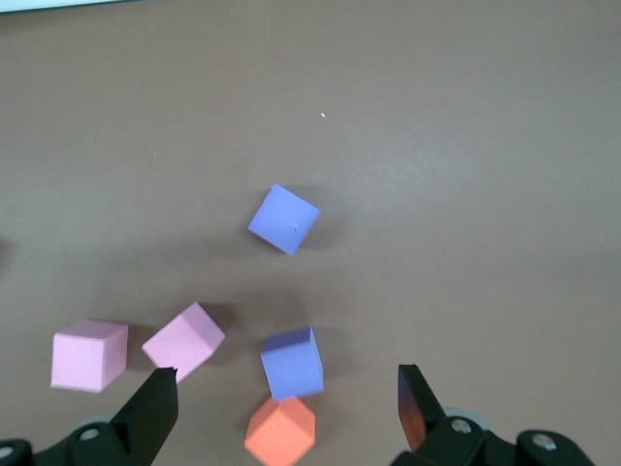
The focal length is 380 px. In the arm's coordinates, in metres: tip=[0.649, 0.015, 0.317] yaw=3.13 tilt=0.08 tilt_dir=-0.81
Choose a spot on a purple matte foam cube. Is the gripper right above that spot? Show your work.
Purple matte foam cube: at (89, 354)
Spot straight below the gripper: (315, 265)
Offset right in the image: about -0.265 m
Offset up in the image: about -0.096 m
Image right, in the arm's axes = (cos(yaw), sin(yaw)) = (cos(3.13), sin(3.13)) = (-1.000, 0.012)
Image up, in the arm's axes = (-sin(yaw), cos(yaw)) = (-0.012, -1.000)
Move = offset right * image right + offset up * image up = -0.265 * (-1.000, 0.012) + (-0.096) * (-0.012, -1.000) = (0.266, 0.093) m
Goal = tip + move = (0.649, 0.015) + (0.266, 0.093) = (0.915, 0.108) m
Distance to move = sqrt(0.266^2 + 0.093^2) = 0.282 m
Lined up (within 0.02 m)? 0.282 >= 0.02, so no
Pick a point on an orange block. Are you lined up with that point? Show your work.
Orange block: at (281, 429)
Spot straight below the gripper: (315, 265)
Offset right in the image: about -0.039 m
Offset up in the image: about -0.185 m
Image right, in the arm's axes = (cos(yaw), sin(yaw)) = (cos(3.13), sin(3.13)) = (-1.000, 0.012)
Image up, in the arm's axes = (-sin(yaw), cos(yaw)) = (-0.012, -1.000)
Move = offset right * image right + offset up * image up = -0.039 * (-1.000, 0.012) + (-0.185) * (-0.012, -1.000) = (0.041, 0.185) m
Goal = tip + move = (0.649, 0.015) + (0.041, 0.185) = (0.690, 0.200) m
Distance to move = sqrt(0.041^2 + 0.185^2) = 0.189 m
Lined up (within 0.02 m)? 0.189 >= 0.02, so no
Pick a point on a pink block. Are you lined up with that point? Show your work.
Pink block: at (190, 337)
Spot straight below the gripper: (315, 265)
Offset right in the image: about -0.143 m
Offset up in the image: about -0.075 m
Image right, in the arm's axes = (cos(yaw), sin(yaw)) = (cos(3.13), sin(3.13)) = (-1.000, 0.012)
Image up, in the arm's axes = (-sin(yaw), cos(yaw)) = (-0.012, -1.000)
Move = offset right * image right + offset up * image up = -0.143 * (-1.000, 0.012) + (-0.075) * (-0.012, -1.000) = (0.144, 0.073) m
Goal = tip + move = (0.649, 0.015) + (0.144, 0.073) = (0.793, 0.088) m
Distance to move = sqrt(0.144^2 + 0.073^2) = 0.161 m
Lined up (within 0.02 m)? 0.161 >= 0.02, so no
